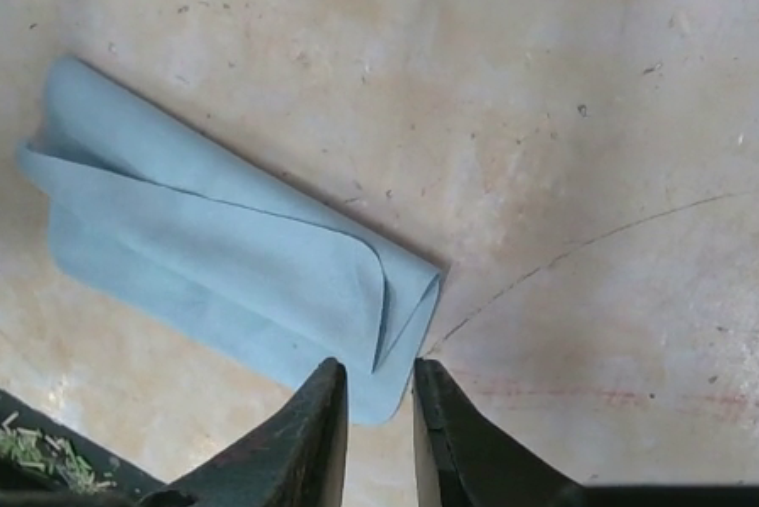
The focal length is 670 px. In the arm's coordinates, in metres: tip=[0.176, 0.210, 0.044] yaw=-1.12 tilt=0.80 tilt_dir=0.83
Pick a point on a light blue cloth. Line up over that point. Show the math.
Light blue cloth: pixel (171, 224)
Going straight down, the gripper lands at: (431, 337)
Error right in the picture ≈ -0.083 m
Error up in the picture ≈ 0.029 m
Picture right, in the arm's axes = (cos(yaw), sin(yaw)) = (cos(-1.12), sin(-1.12)) = (0.436, -0.900)
Picture up, in the arm's axes = (-sin(yaw), cos(yaw)) = (0.900, 0.436)
Move = error right × picture right + error up × picture up = -0.083 × (0.436, -0.900) + 0.029 × (0.900, 0.436) = (-0.010, 0.087) m
Goal = tip + move = (0.176, 0.210) + (-0.010, 0.087) = (0.166, 0.297) m
Distance to move = √((-0.010)² + 0.087²) = 0.088 m
Lined up to begin with (within 0.02 m)? 0.088 ≥ 0.02, so no
